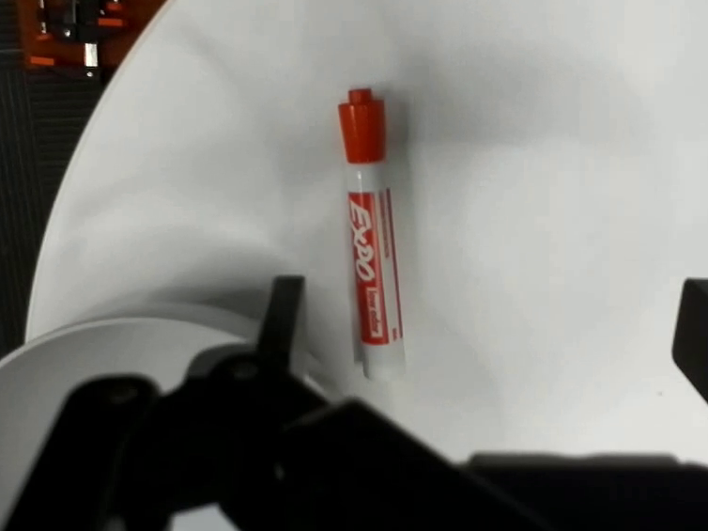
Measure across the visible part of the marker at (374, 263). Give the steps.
Actual size ~ 12.3 cm
Opposite edges: (360, 88), (384, 379)
Size in the image = sqrt((384 - 360)**2 + (379 - 88)**2) = 292 px
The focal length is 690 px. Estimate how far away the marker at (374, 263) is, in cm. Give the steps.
Distance = focal length * actual size / size in the image = 690 * 12.3 / 292 = 29.1 cm
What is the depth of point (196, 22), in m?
0.26
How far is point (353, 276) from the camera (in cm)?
29.3
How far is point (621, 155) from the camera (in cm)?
27.7
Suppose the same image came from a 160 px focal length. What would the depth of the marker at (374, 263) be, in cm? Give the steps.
Distance = focal length * actual size / size in the image = 160 * 12.3 / 292 = 6.7 cm
